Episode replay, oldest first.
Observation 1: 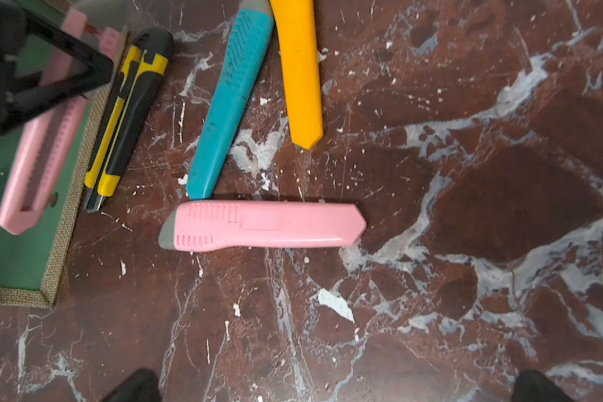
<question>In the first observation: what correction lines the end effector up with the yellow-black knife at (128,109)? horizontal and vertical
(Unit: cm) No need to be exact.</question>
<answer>Left by 17 centimetres, then up by 0 centimetres</answer>
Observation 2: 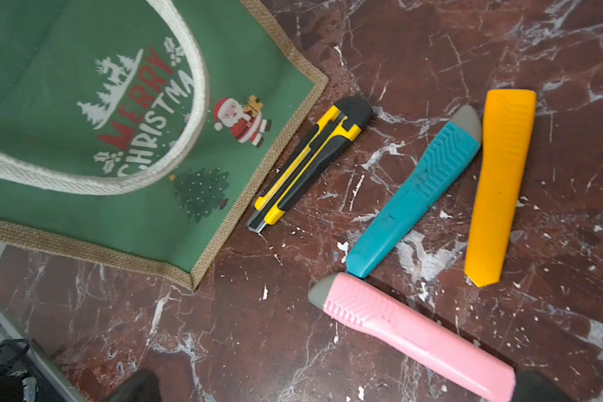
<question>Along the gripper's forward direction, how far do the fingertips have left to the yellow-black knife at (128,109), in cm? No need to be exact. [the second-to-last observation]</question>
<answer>23 centimetres</answer>
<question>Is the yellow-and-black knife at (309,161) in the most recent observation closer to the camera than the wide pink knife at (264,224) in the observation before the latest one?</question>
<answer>No</answer>
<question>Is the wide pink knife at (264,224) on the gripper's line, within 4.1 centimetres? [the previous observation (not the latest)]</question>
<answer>No</answer>
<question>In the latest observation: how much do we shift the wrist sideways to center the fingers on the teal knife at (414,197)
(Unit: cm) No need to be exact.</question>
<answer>Right by 6 centimetres</answer>
